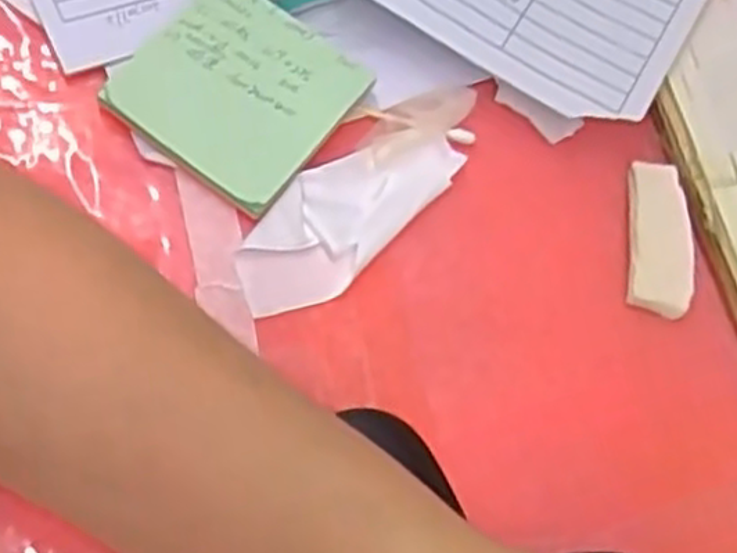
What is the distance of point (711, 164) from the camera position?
1.274 ft

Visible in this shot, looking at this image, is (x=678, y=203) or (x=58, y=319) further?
(x=678, y=203)

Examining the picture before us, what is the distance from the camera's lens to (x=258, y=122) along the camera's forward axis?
0.367 metres

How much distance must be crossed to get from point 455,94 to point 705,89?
100 millimetres

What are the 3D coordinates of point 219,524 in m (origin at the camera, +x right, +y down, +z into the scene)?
(-0.035, 0.059, 0.227)

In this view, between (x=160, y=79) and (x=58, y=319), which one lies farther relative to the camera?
(x=160, y=79)

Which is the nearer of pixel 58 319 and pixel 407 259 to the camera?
pixel 58 319

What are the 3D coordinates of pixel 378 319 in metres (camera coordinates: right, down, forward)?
(0.004, 0.016, 0.352)

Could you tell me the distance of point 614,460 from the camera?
347mm

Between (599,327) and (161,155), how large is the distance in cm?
17.5

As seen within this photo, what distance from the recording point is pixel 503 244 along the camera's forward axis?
37.1 centimetres

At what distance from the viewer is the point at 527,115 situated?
40.5 centimetres

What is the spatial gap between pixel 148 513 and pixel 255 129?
0.564 ft

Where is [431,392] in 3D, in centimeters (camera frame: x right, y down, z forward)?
(2.2, 4.1, 34.6)

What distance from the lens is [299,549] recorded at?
216 millimetres

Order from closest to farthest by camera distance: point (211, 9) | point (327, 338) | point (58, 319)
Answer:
1. point (58, 319)
2. point (327, 338)
3. point (211, 9)

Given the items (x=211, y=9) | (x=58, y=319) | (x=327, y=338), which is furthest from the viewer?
(x=211, y=9)

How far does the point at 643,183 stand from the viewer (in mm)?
390

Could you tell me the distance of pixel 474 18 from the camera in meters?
0.391

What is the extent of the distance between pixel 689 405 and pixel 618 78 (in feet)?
0.425

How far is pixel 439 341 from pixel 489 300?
0.083 ft

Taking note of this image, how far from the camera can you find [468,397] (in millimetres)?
348

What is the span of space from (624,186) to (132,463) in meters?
0.236
